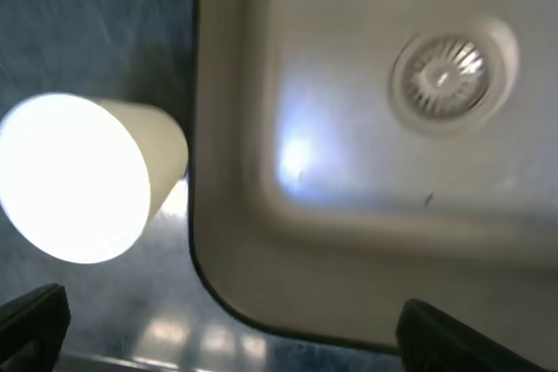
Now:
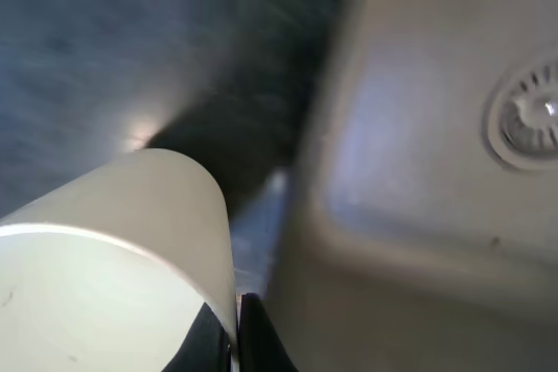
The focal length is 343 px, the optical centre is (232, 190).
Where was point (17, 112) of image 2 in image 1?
[1, 102]
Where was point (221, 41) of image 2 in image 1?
[124, 32]
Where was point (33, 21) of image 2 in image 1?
[8, 39]
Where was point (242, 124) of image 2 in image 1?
[147, 85]
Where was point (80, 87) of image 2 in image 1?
[41, 77]
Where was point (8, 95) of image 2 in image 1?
out of view
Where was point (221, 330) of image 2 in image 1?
on the gripper
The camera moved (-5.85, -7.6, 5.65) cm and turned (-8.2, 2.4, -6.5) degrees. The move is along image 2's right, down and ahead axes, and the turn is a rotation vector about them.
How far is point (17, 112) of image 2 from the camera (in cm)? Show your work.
In image 1: (1, 102)
Lens distortion: small
Without the rotation = (1, 102) rotated by (8.2, -2.4, 6.5) degrees = (-19, 14)
Disparity in y = 14 - 112 = -98 px
Pixels from centre = 14 - 190 = -176 px
Depth = (focal length * move down - pixels from centre * move ahead) / disparity = (343 * (-7.6) - (-176) * 5.65) / (-98) = (-2606.8 - (-994.4)) / (-98) = -1612.4 / (-98) = 16.5 cm
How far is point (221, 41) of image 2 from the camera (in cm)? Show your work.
In image 1: (124, 32)
Lens distortion: small
Without the rotation = (124, 32) rotated by (8.2, -2.4, 6.5) degrees = (121, -49)
Disparity in x = 121 - 221 = -100 px
Pixels from centre = 121 - 232 = -111 px
Depth = (focal length * move right - pixels from centre * move ahead) / disparity = (343 * (-5.85) - (-111) * 5.65) / (-100) = (-2006.55 - (-627.15)) / (-100) = -1379.4 / (-100) = 13.8 cm
